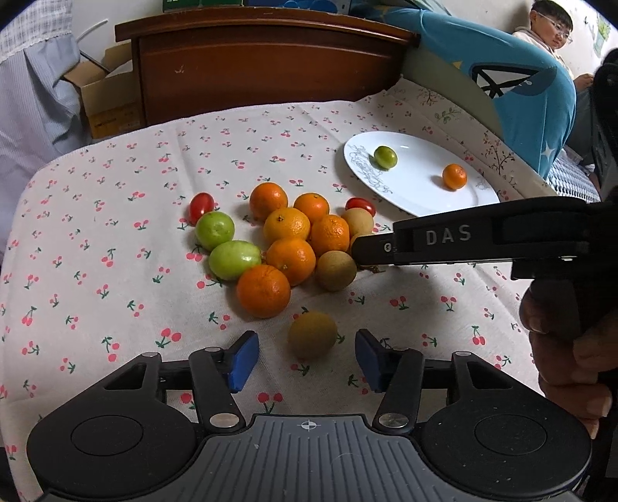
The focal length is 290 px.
Horizontal direction for moving the blue cushion near (x=513, y=89) to the wooden headboard near (x=267, y=62)? (left/right)
1) right
2) left
Answer:
2)
Looking at the lone brown fruit near (x=313, y=335), would the blue cushion near (x=513, y=89) have to come closer to the camera or go farther from it to end up there?
1) farther
2) closer
Answer:
2)
Judging by the image, which way, down or up, should the lone brown fruit near (x=313, y=335) go to reach the wooden headboard near (x=267, y=62)?
1) up
2) down
Answer:
1)
To be at the cardboard box near (x=104, y=96), must the blue cushion near (x=513, y=89) go farther from the camera or closer to it?
1) closer
2) farther
Answer:
2)
Does moving the lone brown fruit near (x=313, y=335) to where the wooden headboard near (x=267, y=62) is mean moving it farther from the camera or closer to the camera?
1) closer
2) farther
Answer:
2)
Horizontally in the photo, is the path from the blue cushion near (x=513, y=89) to the lone brown fruit near (x=313, y=335) to the right or to the left?
1) left
2) right
Answer:
1)
